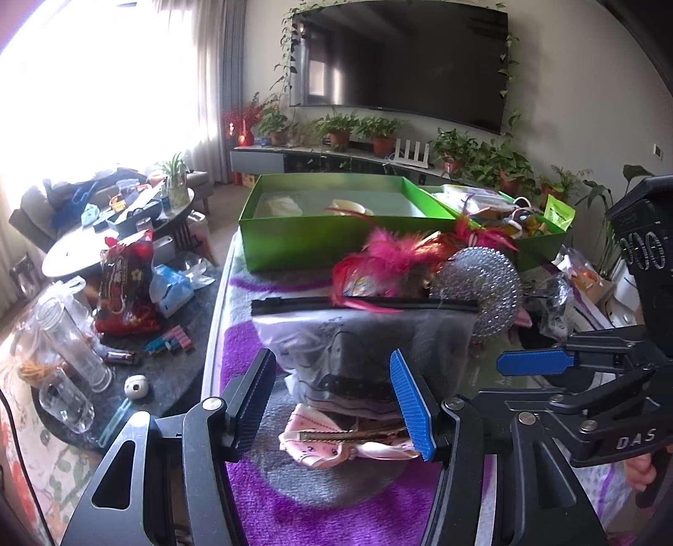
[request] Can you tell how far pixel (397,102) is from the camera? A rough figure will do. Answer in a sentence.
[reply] The depth is 134 centimetres.
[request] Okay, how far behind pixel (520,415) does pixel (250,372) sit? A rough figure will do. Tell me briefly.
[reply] Around 3 centimetres deeper.
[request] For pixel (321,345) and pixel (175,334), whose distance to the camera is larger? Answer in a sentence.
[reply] Pixel (175,334) is deeper.
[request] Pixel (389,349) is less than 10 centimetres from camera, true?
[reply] no
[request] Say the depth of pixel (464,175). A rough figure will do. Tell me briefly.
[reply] 124 centimetres.
